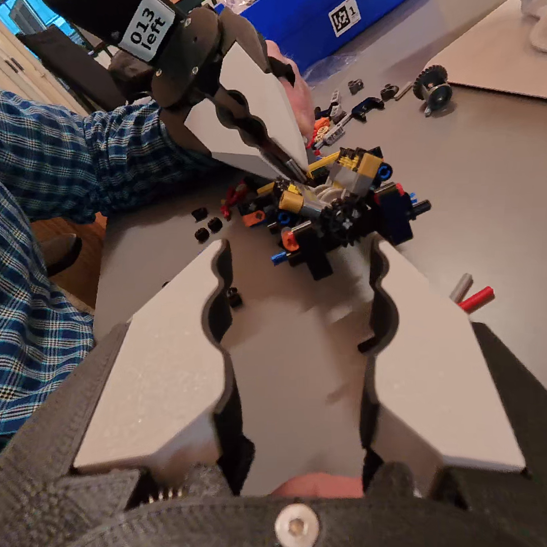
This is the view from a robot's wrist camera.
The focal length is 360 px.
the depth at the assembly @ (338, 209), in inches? Around 5.7in.
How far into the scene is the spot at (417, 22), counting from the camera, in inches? Around 16.6in.
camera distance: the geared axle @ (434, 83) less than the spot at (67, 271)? Yes.
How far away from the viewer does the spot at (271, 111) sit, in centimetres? Around 21.4cm.
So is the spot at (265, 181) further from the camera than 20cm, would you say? Yes.
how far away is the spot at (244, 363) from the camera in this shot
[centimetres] Around 23.1cm.
